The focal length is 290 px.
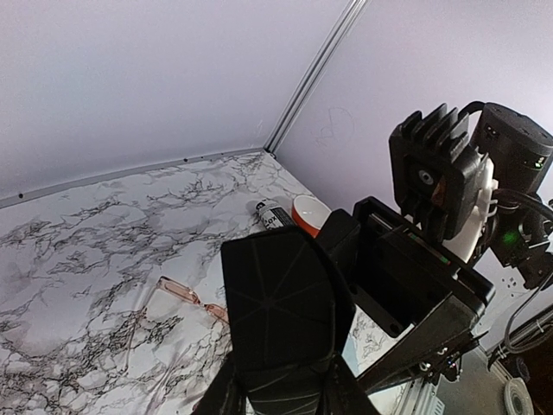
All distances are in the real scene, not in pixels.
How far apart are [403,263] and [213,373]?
0.335 m

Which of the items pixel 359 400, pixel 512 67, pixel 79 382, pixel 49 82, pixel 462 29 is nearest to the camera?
pixel 359 400

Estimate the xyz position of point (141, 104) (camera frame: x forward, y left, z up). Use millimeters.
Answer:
(501, 276, 214)

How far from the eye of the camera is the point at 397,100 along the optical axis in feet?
2.361

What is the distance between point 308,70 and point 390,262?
2.660ft

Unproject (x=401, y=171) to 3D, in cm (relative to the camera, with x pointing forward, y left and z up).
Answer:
(11.6, -5.0, 1.8)

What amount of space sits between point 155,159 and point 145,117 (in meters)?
0.131

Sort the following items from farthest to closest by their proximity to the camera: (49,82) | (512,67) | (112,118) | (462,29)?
(462,29) → (512,67) → (112,118) → (49,82)

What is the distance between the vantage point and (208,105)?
64.3cm

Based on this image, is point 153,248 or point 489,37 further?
point 489,37

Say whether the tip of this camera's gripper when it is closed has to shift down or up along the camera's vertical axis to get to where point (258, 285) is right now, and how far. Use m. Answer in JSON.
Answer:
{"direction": "up", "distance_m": 0.030}

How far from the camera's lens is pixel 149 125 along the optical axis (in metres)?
0.555

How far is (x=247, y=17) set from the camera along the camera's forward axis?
52.3 centimetres

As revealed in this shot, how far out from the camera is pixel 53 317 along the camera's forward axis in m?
0.293

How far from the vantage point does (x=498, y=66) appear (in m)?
0.532

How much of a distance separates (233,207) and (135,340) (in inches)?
14.56

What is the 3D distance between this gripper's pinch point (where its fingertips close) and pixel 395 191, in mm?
90

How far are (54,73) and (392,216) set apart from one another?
496mm

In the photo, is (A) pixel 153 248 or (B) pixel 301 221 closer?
(A) pixel 153 248

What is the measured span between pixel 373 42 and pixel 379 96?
0.162 m

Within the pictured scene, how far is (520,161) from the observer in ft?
0.449

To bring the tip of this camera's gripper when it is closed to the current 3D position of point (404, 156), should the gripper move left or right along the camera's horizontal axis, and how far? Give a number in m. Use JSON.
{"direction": "right", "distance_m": 0.048}

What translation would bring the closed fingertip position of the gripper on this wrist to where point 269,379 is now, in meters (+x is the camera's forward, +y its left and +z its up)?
(-0.020, 0.005, 0.007)

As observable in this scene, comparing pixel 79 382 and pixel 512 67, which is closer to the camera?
pixel 79 382

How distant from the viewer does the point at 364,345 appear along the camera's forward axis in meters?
0.525

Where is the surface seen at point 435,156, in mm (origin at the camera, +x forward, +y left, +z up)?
(91, -53, 20)

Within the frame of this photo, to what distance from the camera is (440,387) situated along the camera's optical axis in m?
0.518
